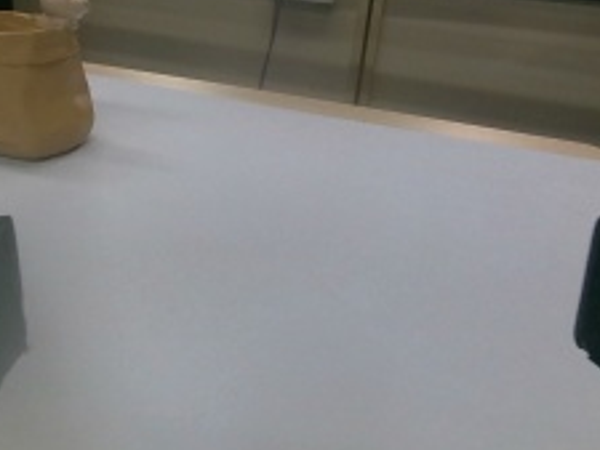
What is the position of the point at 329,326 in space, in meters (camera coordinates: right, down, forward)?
(0.011, 0.041, 0.240)

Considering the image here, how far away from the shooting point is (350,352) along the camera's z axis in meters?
0.228

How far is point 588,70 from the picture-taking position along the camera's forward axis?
55.76 inches

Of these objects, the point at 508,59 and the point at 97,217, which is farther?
the point at 508,59

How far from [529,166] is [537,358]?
0.659 ft

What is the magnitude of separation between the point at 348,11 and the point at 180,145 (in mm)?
1212

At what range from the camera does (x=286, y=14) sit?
1.503 metres

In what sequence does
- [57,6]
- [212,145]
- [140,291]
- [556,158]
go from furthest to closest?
1. [556,158]
2. [212,145]
3. [57,6]
4. [140,291]

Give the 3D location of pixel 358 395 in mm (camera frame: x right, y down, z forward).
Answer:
(20, 60, 210)

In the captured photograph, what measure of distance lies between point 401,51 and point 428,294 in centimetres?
134.2

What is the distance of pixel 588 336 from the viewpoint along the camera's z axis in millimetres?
94

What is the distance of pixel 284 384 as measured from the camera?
0.688ft

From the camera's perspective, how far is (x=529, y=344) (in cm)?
24.3

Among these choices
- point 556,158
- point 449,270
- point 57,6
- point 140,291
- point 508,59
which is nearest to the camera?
point 140,291

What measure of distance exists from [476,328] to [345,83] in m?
1.386

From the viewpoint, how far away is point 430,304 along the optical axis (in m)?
0.259

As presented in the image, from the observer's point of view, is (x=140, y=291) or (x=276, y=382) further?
(x=140, y=291)

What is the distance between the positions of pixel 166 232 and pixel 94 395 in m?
0.108

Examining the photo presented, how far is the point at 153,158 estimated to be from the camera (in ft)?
1.190

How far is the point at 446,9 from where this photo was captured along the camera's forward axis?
142.8cm

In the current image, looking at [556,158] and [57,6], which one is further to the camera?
[556,158]

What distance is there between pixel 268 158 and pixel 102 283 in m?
0.162

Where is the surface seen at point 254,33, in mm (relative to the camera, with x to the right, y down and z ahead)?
(-124, -522, 1545)
